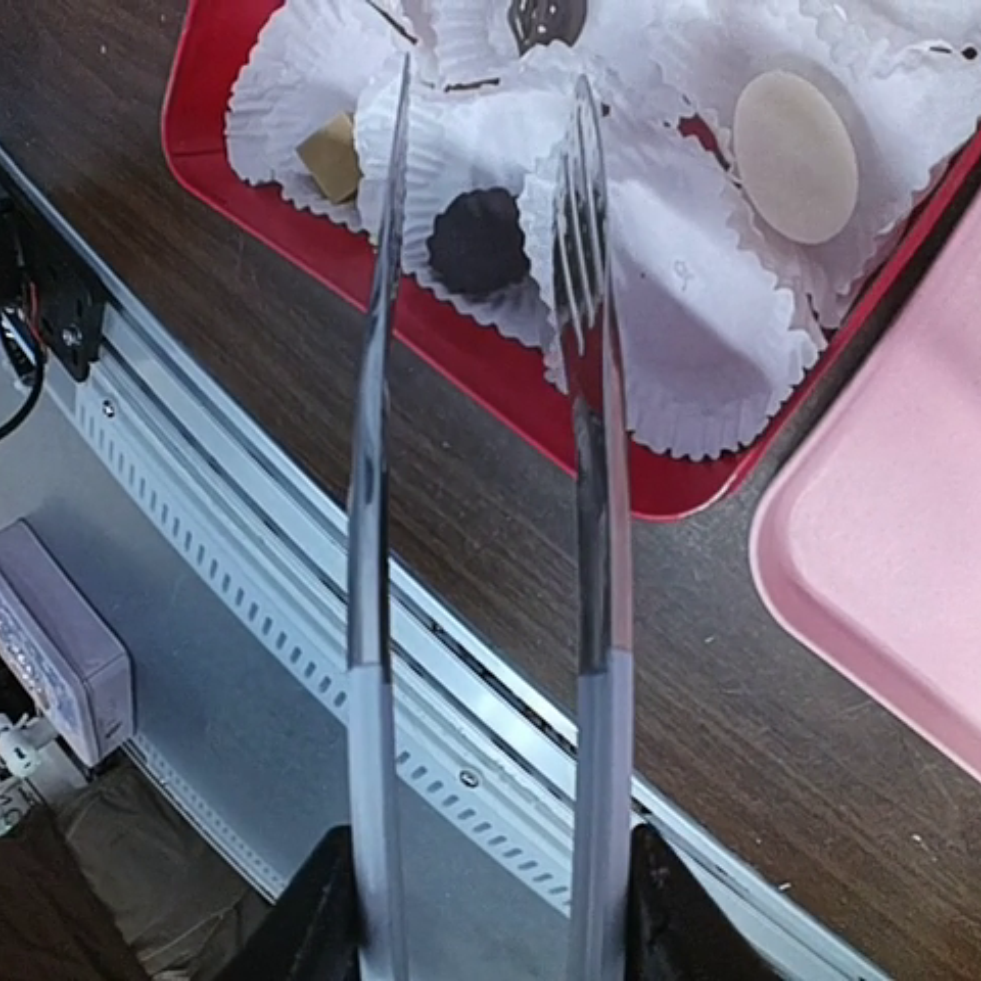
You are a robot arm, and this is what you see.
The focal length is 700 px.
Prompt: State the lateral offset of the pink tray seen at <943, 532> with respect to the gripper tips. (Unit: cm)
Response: For the pink tray seen at <943, 532>: 12.3 centimetres right.

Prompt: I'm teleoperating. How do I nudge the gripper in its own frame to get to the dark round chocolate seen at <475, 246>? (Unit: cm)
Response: The fingertips will meet the dark round chocolate seen at <475, 246> after a gripper-frame move of 0.4 centimetres left, 7.4 centimetres up and 12.2 centimetres forward.

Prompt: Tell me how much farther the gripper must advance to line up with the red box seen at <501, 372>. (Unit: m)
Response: 0.098 metres more.

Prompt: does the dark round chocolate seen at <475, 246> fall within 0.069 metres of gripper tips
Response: No

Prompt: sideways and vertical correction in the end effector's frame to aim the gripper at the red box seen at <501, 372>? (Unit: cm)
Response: The alignment correction needed for the red box seen at <501, 372> in the end effector's frame is 0.3 centimetres right and 4.6 centimetres up.

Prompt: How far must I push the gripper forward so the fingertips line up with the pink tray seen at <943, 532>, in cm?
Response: About 7.9 centimetres, forward only.

